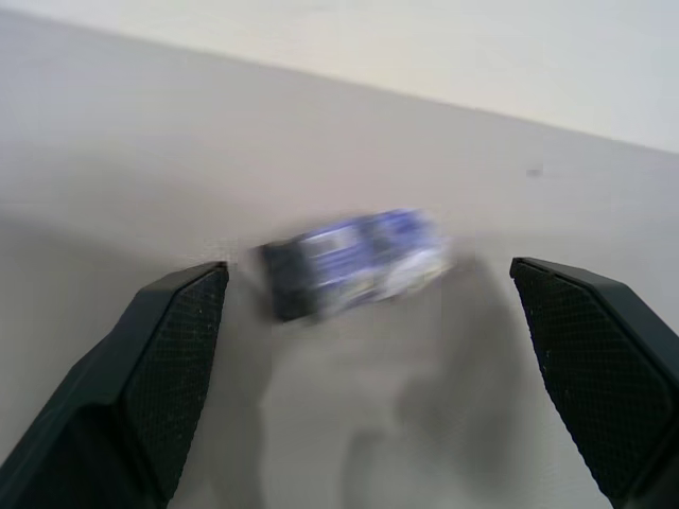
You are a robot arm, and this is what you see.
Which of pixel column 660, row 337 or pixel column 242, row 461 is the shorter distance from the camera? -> pixel column 660, row 337
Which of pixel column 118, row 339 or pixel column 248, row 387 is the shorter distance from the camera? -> pixel column 118, row 339
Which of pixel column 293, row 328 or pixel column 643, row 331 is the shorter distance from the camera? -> pixel column 643, row 331
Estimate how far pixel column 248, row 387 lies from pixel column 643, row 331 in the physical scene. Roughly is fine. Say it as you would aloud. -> seven centimetres
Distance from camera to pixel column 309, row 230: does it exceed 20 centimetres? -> nope
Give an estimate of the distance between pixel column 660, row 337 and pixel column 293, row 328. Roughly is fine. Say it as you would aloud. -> seven centimetres
